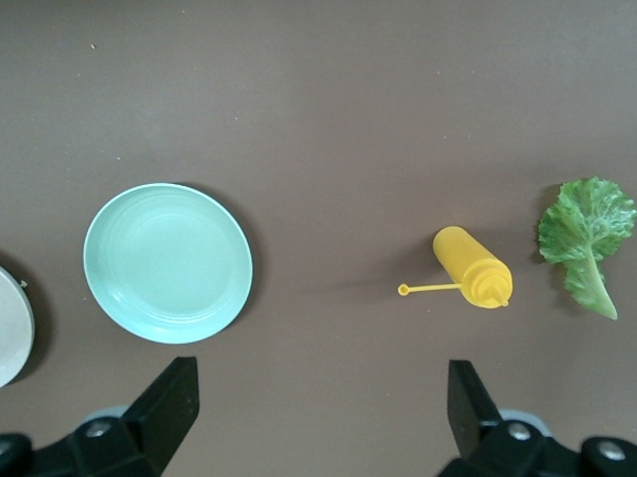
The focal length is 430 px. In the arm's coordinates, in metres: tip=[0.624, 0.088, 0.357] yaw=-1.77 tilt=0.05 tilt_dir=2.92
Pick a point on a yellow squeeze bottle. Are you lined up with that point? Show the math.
Yellow squeeze bottle: at (481, 275)
Going straight down, the gripper lands at: (343, 214)
Gap right in the picture ≈ 0.125 m
Gap up in the picture ≈ -0.035 m
Picture right, in the arm's axes = (cos(yaw), sin(yaw)) = (cos(-1.77), sin(-1.77)) = (-0.198, -0.980)
Picture up, in the arm's axes = (-sin(yaw), cos(yaw)) = (0.980, -0.198)
Move = gap right × picture right + gap up × picture up = 0.125 × (-0.198, -0.980) + (-0.035) × (0.980, -0.198) = (-0.059, -0.116) m
Target = tip + move = (0.624, 0.088) + (-0.059, -0.116) = (0.565, -0.028) m
Distance to move = √((-0.059)² + (-0.116)²) = 0.130 m
Lined up (within 0.02 m)? 0.130 ≥ 0.02, so no
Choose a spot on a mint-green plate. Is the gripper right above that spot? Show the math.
Mint-green plate: at (168, 257)
Going straight down, the gripper lands at: (343, 214)
Gap right in the picture ≈ -0.216 m
Gap up in the picture ≈ -0.049 m
Picture right, in the arm's axes = (cos(yaw), sin(yaw)) = (cos(-1.77), sin(-1.77)) = (-0.198, -0.980)
Picture up, in the arm's axes = (-sin(yaw), cos(yaw)) = (0.980, -0.198)
Move = gap right × picture right + gap up × picture up = -0.216 × (-0.198, -0.980) + (-0.049) × (0.980, -0.198) = (-0.005, 0.221) m
Target = tip + move = (0.624, 0.088) + (-0.005, 0.221) = (0.619, 0.309) m
Distance to move = √((-0.005)² + 0.221²) = 0.221 m
Lined up (within 0.02 m)? 0.221 ≥ 0.02, so no
